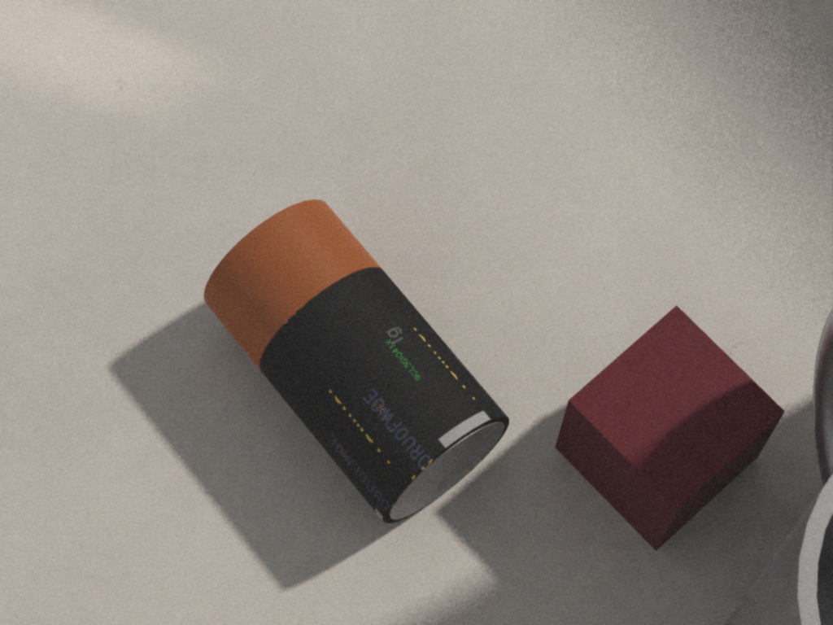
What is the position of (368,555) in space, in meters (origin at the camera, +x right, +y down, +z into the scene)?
(-0.010, 0.050, 0.426)

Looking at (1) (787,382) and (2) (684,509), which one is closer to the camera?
(2) (684,509)

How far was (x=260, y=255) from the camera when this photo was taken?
0.416m

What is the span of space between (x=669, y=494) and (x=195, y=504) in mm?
100

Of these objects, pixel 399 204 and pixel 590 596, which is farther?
pixel 399 204

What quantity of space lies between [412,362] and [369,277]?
2.1cm

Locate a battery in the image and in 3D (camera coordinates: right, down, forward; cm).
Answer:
(354,359), at (-1.2, 0.9, 40.8)

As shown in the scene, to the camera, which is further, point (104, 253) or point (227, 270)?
point (104, 253)

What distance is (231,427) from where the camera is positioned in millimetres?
436

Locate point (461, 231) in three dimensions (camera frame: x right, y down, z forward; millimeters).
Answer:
(10, -18, 454)

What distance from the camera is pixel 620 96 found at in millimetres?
467

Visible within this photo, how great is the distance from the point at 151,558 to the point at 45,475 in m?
0.029

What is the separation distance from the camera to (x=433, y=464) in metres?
0.403

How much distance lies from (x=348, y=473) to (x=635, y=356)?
0.062 meters

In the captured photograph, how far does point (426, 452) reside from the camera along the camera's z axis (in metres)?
0.401

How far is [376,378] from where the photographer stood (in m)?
0.406

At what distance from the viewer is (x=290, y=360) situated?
1.355ft

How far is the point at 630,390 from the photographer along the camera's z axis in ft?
1.341
